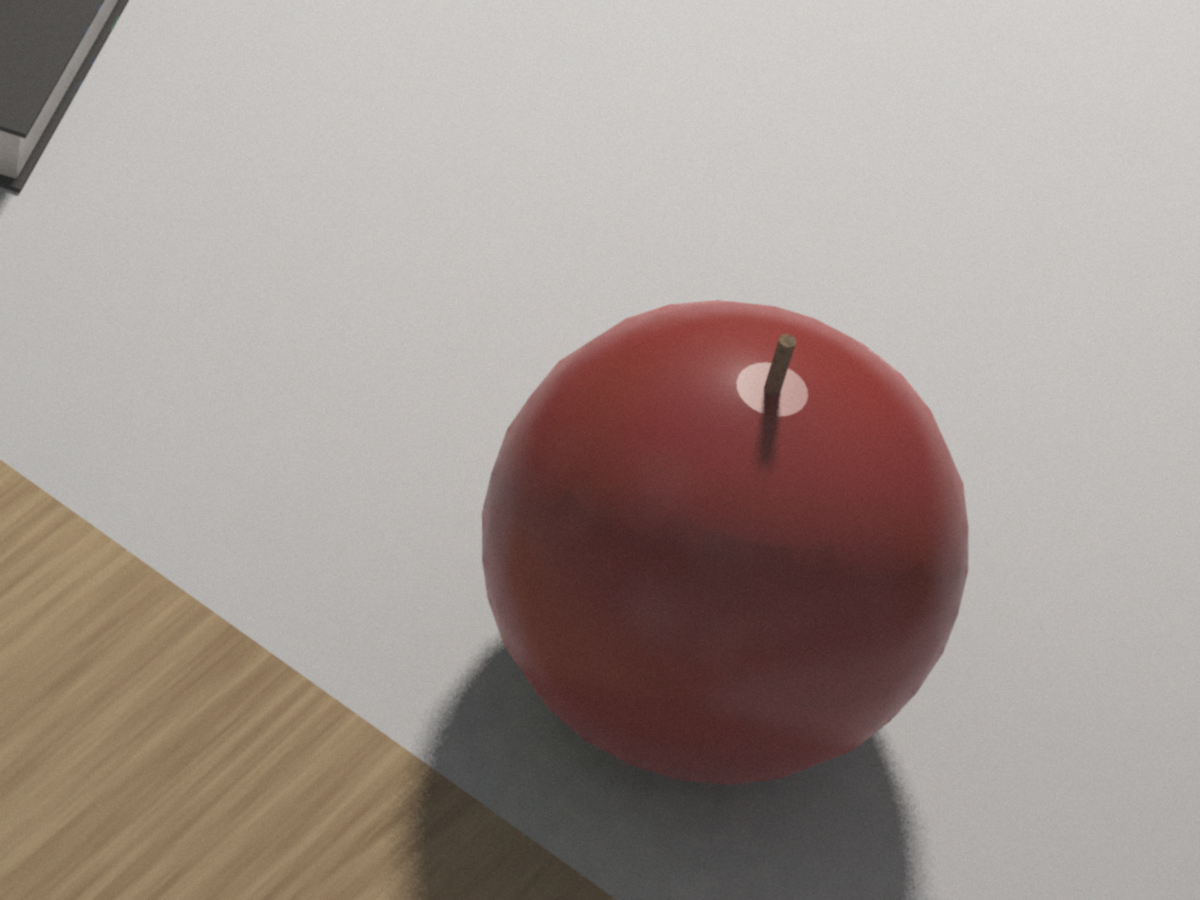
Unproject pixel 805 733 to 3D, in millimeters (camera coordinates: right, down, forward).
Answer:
(30, 41, 562)

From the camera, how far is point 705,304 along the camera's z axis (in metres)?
0.577

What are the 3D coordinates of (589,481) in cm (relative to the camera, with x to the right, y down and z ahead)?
(-0.1, 0.4, 55.4)

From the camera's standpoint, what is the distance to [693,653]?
1.805 feet

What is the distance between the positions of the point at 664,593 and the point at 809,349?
45mm

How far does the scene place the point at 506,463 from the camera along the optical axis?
57.2 cm

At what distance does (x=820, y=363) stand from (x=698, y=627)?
45 millimetres

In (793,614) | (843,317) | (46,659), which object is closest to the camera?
(793,614)

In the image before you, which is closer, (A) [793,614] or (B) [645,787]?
(A) [793,614]

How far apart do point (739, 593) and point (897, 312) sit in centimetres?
13.5

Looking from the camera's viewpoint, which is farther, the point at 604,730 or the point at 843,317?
the point at 843,317

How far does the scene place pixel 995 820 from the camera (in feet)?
1.967

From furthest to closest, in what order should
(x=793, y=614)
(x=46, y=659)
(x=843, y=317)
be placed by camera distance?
1. (x=843, y=317)
2. (x=46, y=659)
3. (x=793, y=614)

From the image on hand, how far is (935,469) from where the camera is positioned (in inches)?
22.30

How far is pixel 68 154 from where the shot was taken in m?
0.660

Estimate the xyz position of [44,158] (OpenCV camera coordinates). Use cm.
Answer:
(-9.4, -4.9, 65.9)

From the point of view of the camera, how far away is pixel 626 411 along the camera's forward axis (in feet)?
1.827

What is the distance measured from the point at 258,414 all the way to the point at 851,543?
12.0 centimetres

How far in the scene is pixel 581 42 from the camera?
2.307 ft

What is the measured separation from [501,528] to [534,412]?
18mm

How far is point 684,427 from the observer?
1.814ft

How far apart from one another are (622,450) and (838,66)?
0.178 metres
